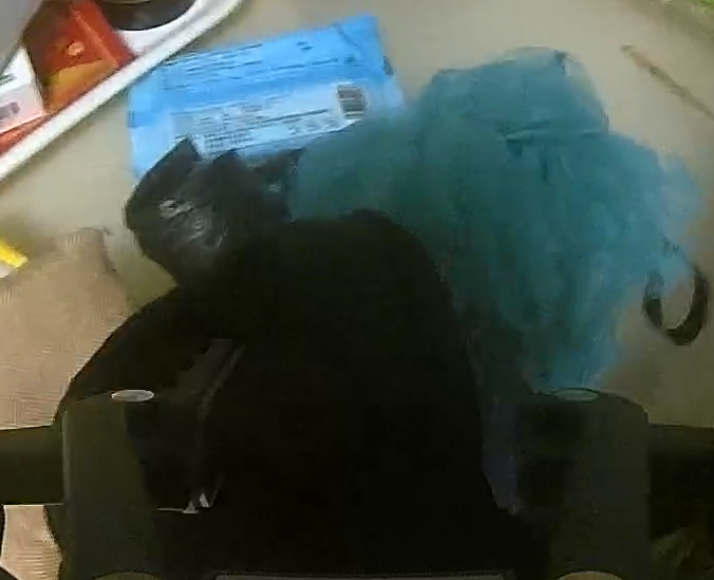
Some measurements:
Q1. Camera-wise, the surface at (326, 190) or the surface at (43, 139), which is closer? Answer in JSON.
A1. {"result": "surface at (326, 190)"}

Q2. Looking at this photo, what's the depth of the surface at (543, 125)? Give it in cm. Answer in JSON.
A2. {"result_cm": 22.3}

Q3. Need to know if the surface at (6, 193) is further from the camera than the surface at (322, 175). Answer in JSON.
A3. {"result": true}

